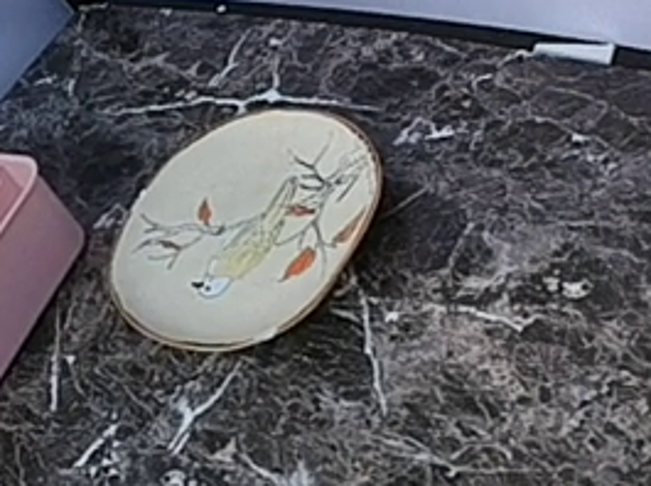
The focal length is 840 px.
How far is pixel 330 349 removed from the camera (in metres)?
0.501

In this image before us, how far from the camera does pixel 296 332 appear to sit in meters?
0.518

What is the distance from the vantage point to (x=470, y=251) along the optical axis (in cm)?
50.3

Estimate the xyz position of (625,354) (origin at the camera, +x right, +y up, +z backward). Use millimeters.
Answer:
(159, -57, -425)

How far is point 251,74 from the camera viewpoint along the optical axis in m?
0.692

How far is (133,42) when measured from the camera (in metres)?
0.805

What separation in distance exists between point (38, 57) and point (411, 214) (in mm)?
534

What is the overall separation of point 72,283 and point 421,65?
0.313 meters

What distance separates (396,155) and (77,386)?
27.2 centimetres

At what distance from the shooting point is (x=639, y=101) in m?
0.515

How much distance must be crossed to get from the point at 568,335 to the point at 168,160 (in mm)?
326

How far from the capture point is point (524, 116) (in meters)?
0.548

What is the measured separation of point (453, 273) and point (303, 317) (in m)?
0.097

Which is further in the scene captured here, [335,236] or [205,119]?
[205,119]

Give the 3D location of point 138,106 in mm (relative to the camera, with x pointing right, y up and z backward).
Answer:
(-165, 123, -734)

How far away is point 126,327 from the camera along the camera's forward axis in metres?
0.577

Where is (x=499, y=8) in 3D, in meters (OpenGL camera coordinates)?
(0.135, 0.174, -0.613)

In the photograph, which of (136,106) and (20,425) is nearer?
(20,425)

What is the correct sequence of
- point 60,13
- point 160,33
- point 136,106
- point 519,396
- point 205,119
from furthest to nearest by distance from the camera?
point 60,13, point 160,33, point 136,106, point 205,119, point 519,396

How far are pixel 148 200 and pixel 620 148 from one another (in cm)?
33.4

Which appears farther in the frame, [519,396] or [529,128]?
[529,128]

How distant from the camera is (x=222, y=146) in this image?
0.621 meters

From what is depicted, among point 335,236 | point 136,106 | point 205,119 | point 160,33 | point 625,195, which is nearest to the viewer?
point 625,195
